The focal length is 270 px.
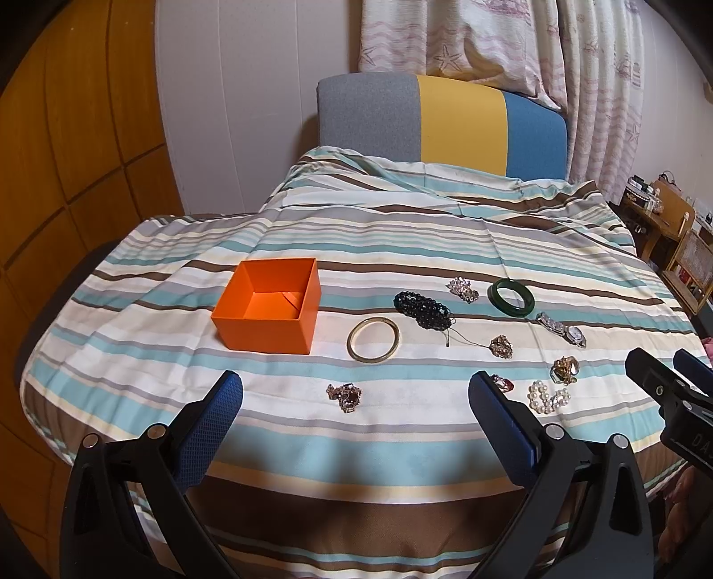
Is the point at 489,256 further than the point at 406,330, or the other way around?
the point at 489,256

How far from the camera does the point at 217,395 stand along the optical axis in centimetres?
8.5

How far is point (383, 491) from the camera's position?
0.593 ft

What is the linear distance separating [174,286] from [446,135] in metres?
0.997

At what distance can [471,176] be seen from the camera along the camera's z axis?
3.049 ft

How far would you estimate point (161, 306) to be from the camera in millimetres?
348

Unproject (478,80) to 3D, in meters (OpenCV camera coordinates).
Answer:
(0.521, -0.931, 0.813)

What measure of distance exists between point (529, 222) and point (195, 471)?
0.694 m

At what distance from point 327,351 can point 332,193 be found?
1.453 ft

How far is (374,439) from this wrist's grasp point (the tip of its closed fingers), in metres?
0.126

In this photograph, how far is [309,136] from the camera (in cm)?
116.0

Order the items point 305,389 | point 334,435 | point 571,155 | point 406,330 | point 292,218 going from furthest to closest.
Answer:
point 571,155 > point 292,218 > point 406,330 > point 305,389 > point 334,435

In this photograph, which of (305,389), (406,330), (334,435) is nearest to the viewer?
(334,435)

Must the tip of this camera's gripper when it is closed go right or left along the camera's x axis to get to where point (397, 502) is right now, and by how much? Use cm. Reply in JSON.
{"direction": "right", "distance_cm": 3.3}

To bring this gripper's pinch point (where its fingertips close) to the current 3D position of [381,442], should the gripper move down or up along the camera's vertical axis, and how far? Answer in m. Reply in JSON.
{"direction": "down", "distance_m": 0.090}

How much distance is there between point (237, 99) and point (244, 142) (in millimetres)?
244

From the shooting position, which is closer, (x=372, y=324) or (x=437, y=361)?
(x=437, y=361)

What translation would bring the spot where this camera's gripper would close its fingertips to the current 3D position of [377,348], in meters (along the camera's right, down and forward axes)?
(0.023, 0.019, 0.163)

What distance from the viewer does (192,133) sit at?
109.2cm

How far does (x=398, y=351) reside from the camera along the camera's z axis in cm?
28.8

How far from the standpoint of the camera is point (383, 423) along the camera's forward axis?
0.230 metres

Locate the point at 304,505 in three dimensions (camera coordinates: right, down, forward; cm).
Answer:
(-4.1, 16.6, 17.1)

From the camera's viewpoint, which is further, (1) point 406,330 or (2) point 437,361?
(1) point 406,330

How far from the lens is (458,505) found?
166 mm

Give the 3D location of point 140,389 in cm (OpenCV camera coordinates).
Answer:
(-25.8, 10.9, 23.9)

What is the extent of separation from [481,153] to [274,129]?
3.147 ft

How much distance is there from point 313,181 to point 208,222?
0.302 meters
